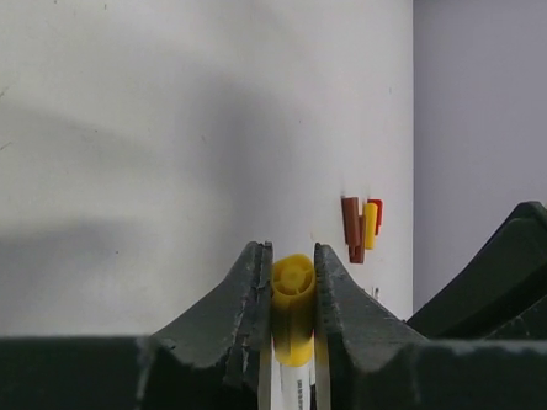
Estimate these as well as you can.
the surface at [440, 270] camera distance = 71 cm
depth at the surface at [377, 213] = 45 cm
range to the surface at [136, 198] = 17 cm
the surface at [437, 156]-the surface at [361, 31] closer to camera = the surface at [361, 31]
